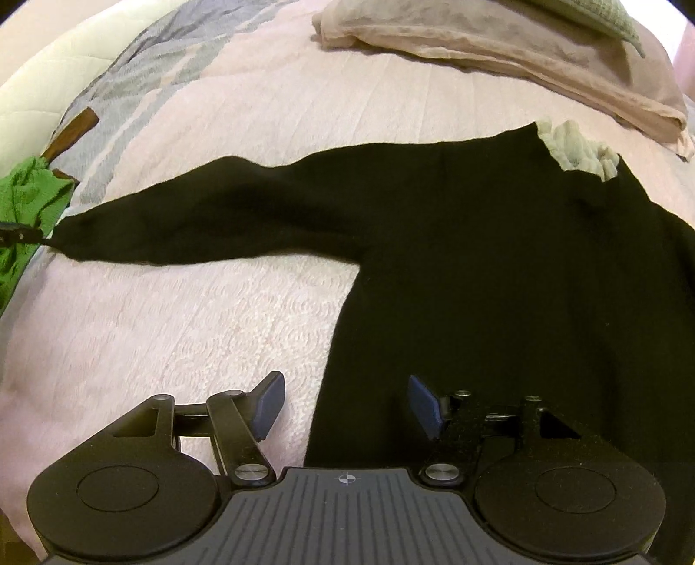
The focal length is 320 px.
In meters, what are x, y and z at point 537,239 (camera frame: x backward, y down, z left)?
(-0.236, -0.051, -0.161)

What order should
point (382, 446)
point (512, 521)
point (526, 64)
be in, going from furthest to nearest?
point (526, 64), point (382, 446), point (512, 521)

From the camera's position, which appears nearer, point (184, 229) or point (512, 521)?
point (512, 521)

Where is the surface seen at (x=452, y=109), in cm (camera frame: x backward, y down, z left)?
(-33.7, -23.6, -13.2)

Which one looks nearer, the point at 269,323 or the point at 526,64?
the point at 269,323

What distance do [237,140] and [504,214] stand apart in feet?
0.98

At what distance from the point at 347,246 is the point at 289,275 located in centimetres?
4.9

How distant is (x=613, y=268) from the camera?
8.56 inches

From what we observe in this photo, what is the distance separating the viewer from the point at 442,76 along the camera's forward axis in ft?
1.24

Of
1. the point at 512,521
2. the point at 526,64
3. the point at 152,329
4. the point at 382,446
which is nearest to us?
the point at 512,521

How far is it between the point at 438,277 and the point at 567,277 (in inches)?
4.50

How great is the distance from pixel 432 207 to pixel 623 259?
0.20m

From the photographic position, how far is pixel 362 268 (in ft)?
0.78

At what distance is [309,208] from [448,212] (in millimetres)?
115

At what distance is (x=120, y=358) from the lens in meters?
0.22

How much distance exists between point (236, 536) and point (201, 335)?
205mm

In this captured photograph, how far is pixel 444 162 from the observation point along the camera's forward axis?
0.907ft

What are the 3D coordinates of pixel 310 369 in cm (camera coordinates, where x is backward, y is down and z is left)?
(-20.6, 4.5, 2.3)

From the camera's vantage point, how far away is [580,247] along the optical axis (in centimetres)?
23.0

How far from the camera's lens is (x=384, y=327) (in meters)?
0.21

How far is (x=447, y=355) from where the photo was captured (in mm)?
203

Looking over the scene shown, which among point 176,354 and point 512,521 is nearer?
point 512,521

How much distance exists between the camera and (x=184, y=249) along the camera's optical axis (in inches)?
10.21
